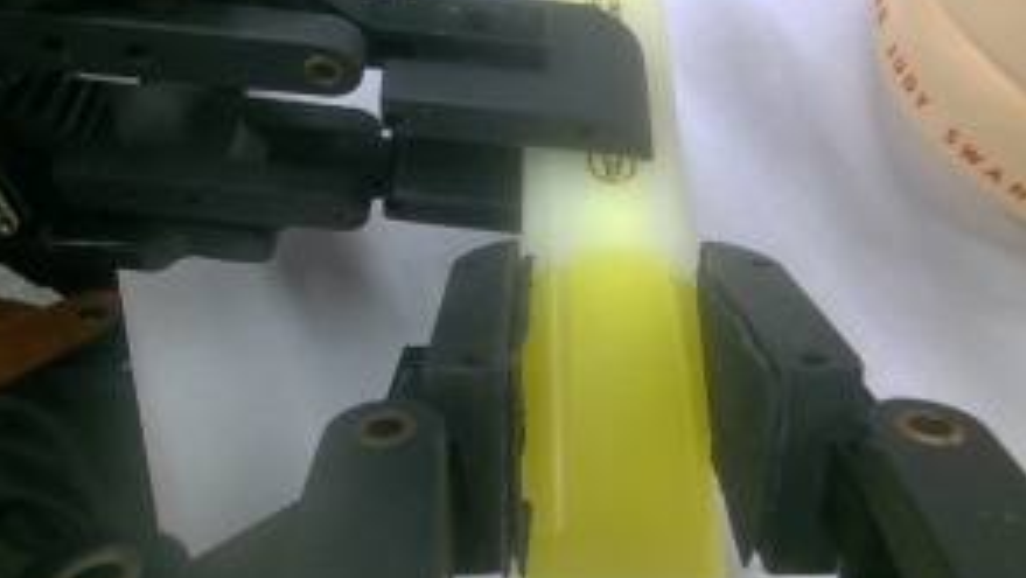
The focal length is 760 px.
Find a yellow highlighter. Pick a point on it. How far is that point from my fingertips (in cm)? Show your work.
Where the fingertips would meet: pixel (601, 302), depth ≈ 11.2 cm
Yellow highlighter: pixel (618, 471), depth ≈ 7.6 cm
Ahead = object depth - fingertip depth = 7.6 - 11.2 = -3.6 cm
Right of the fingertips ≈ -0.1 cm
Down from the fingertips ≈ 1.5 cm
Total distance = √(ahead² + right² + down²) = √((-3.6)² + (-0.1)² + 1.5²) = 3.9 cm
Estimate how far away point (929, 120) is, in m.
0.137
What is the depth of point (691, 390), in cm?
8.1
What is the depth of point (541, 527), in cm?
7.6
